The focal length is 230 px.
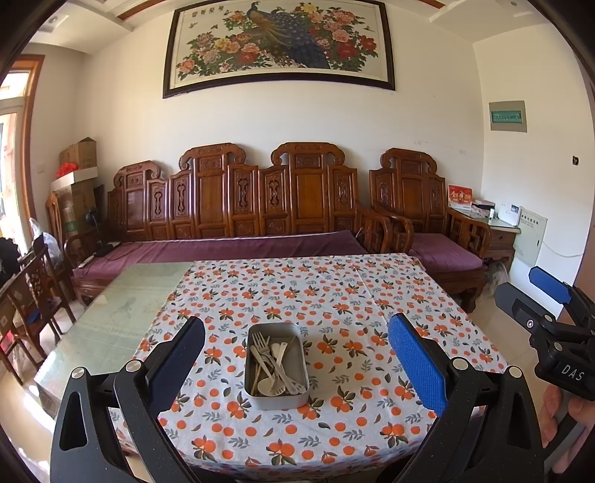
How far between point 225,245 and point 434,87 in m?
2.156

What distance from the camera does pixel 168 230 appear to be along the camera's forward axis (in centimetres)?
156.9

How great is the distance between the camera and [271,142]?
1.509 metres

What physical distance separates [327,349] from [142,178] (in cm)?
184.0

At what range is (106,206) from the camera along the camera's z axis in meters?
1.520

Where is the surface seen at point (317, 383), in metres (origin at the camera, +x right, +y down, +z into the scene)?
(0.043, 0.279, 0.428)

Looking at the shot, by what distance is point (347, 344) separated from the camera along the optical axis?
53.3 cm

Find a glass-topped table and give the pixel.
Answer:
(112, 316)

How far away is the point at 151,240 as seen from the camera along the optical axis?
1.574 m

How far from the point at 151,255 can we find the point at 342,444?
4.917 feet

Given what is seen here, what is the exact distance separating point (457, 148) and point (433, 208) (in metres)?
0.664

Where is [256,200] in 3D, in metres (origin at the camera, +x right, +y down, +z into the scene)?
(-0.284, -0.366, 1.564)

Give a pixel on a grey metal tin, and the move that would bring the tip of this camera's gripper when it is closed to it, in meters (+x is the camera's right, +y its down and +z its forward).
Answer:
[276,399], offset (-0.037, 0.231, 0.220)

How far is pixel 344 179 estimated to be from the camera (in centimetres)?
155.9

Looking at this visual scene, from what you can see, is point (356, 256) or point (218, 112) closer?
point (356, 256)

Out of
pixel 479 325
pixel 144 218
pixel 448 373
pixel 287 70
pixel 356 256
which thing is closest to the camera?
pixel 448 373

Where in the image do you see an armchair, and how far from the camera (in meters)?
(428, 238), 1.473 meters

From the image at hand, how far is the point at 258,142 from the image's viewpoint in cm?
150.1

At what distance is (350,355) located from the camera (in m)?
0.500

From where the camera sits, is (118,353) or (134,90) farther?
(134,90)

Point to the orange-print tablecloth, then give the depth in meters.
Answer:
(335, 297), 0.722 meters
